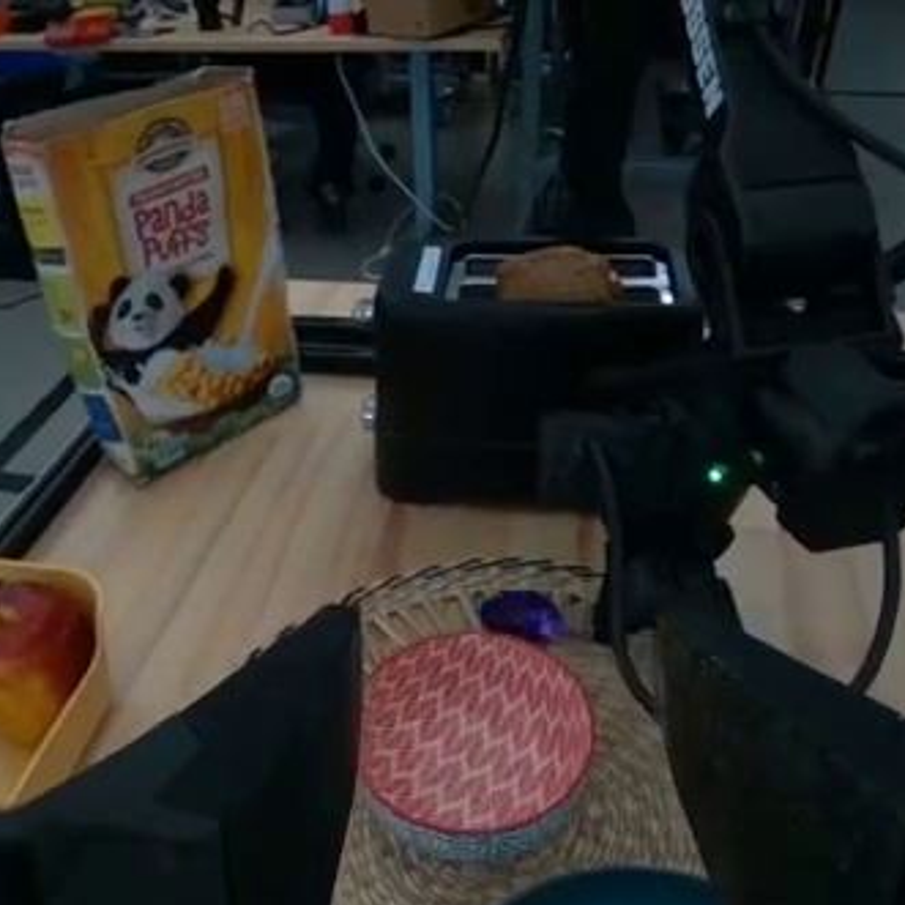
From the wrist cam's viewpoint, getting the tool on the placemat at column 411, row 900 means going down.
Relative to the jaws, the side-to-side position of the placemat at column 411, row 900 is 3 cm to the left.
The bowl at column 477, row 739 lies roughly 32 cm from the fingertips.
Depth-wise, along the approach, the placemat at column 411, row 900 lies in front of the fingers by 23 cm.
